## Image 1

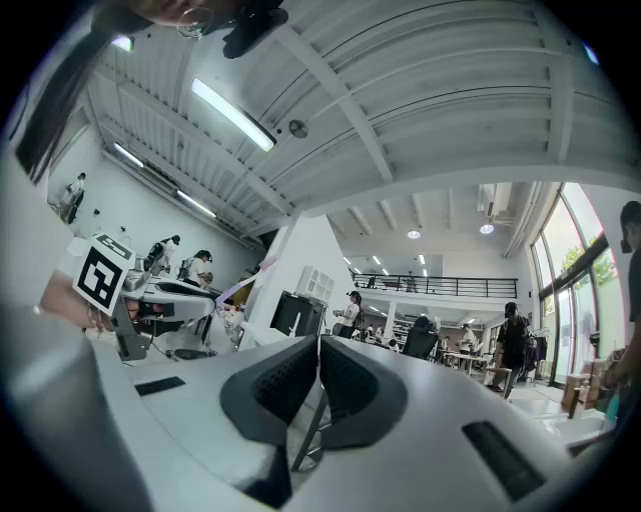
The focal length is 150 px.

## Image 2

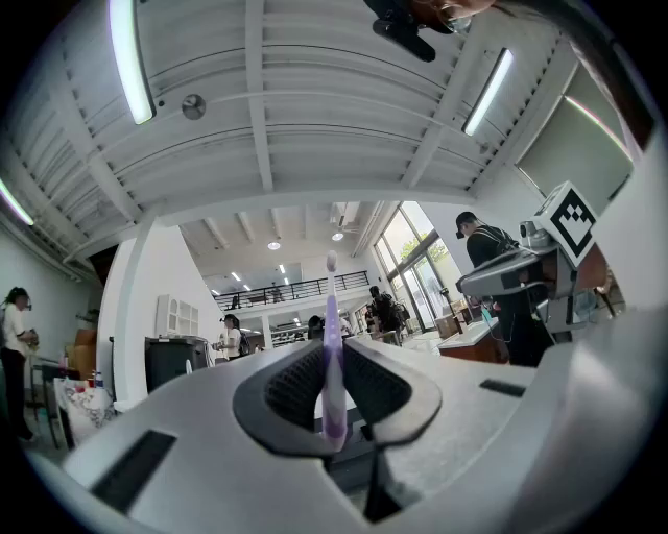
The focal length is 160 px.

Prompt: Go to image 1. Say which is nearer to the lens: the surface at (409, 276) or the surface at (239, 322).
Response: surface at (239, 322)

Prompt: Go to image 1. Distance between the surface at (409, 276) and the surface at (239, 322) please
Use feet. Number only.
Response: 22.8

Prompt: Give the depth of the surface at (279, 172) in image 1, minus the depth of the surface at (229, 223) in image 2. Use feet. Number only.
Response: -12.6

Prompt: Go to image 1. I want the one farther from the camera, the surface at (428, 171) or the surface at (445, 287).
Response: surface at (445, 287)

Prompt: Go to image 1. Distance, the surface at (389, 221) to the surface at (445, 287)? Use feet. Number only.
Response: 13.1

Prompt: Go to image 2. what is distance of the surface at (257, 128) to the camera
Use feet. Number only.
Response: 3.3

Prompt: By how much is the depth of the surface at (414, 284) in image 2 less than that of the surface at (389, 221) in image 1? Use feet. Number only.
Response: 4.8

